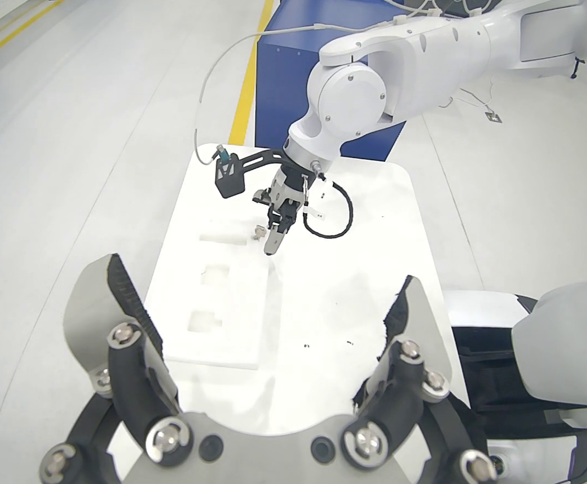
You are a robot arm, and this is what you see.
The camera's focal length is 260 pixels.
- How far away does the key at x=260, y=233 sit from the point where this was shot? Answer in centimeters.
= 54.7
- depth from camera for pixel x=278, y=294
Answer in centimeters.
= 51.3
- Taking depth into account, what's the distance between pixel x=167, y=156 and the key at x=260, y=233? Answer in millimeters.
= 1316
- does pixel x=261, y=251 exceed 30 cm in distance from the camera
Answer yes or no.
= yes
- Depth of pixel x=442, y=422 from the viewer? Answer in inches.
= 2.9
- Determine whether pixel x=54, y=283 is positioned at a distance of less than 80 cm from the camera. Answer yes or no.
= no
